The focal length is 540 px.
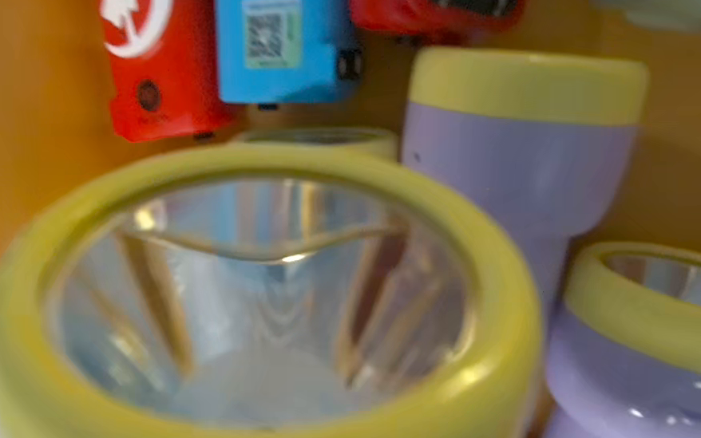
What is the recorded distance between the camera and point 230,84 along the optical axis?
0.145 meters

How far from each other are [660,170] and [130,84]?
0.464 ft

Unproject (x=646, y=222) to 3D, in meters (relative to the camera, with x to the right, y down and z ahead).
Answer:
(0.073, 0.002, 0.155)

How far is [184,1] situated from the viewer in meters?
0.147

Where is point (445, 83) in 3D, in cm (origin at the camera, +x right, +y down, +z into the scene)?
(1.8, -2.5, 11.7)

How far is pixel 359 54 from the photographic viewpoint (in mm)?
148

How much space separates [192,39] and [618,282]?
0.117 meters

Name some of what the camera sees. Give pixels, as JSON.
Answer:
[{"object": "lilac flashlight", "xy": [257, 359]}]

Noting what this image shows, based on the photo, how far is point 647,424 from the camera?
0.118m

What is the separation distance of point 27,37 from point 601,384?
164 mm

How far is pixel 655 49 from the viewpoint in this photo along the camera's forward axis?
0.148 meters

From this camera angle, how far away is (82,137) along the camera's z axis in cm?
15.7

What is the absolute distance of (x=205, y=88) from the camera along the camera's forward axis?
0.502 ft

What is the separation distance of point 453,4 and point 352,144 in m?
0.037

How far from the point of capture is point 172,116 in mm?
153
